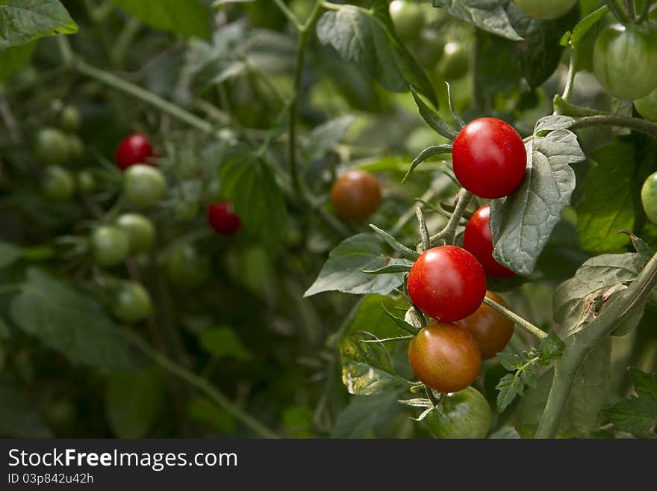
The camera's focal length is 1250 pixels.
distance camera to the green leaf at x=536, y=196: 414 millimetres.
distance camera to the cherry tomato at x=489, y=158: 412 millimetres.
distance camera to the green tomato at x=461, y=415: 429 millimetres.
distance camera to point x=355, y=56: 546 millimetres.
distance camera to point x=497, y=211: 428 millimetres.
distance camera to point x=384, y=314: 534 millimetres.
